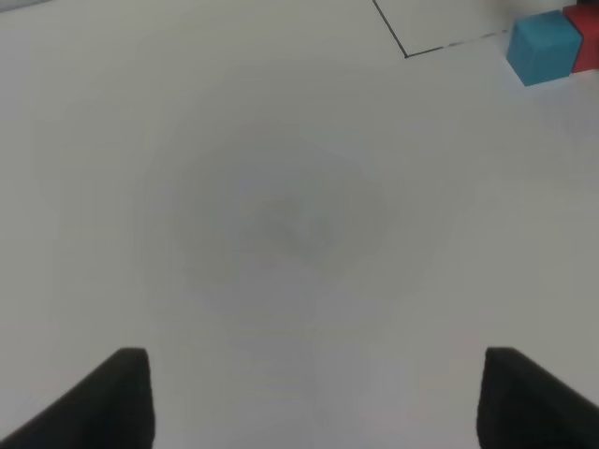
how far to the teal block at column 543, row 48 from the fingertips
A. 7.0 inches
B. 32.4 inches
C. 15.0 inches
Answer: C
